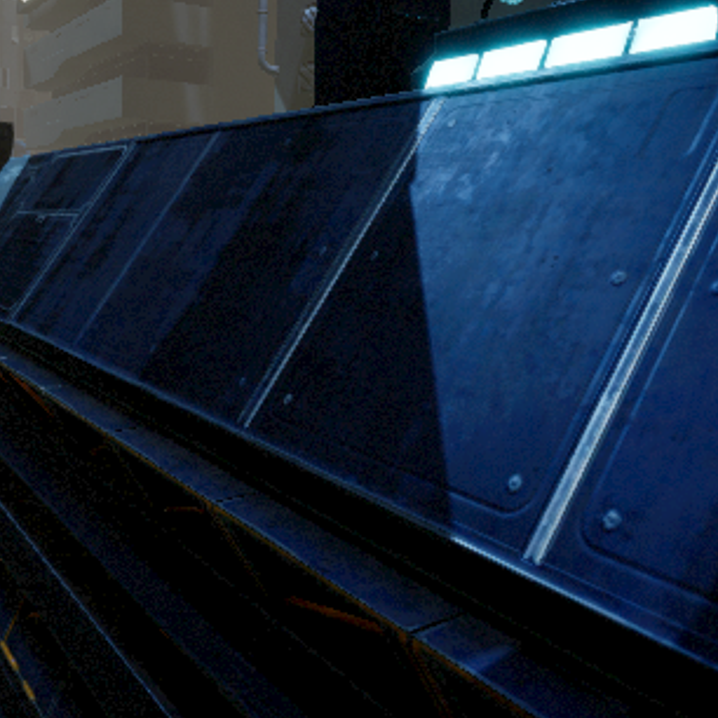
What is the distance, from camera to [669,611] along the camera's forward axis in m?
0.92

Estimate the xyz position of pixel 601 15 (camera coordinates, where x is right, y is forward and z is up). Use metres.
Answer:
(0.76, 2.54, 1.12)

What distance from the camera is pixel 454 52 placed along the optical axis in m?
2.98

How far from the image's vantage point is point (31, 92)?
4854cm

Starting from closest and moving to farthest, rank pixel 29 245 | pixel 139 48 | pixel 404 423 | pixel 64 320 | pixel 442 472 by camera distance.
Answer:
pixel 442 472, pixel 404 423, pixel 64 320, pixel 29 245, pixel 139 48

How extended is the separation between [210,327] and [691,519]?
1.12 metres

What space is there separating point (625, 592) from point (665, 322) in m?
0.36

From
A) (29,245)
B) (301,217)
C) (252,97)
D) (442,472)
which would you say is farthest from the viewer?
(252,97)

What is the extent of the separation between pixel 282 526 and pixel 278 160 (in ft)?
3.59

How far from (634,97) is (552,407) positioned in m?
0.60

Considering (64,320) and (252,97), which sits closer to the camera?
(64,320)

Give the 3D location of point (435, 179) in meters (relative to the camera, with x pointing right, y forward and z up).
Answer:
(0.14, 1.57, 0.37)

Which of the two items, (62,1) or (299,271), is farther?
(62,1)

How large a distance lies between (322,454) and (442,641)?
1.29ft

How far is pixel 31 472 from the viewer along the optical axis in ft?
7.74

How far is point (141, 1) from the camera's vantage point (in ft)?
85.3

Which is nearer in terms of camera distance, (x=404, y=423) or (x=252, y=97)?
(x=404, y=423)

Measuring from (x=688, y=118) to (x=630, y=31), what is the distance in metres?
1.39

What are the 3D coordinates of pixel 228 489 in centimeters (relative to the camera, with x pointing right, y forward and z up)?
(-26, 148, -25)

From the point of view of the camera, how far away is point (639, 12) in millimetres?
2458

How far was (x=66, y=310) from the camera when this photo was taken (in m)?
2.37

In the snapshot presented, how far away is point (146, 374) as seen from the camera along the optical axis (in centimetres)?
184

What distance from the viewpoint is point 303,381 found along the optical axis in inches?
57.9
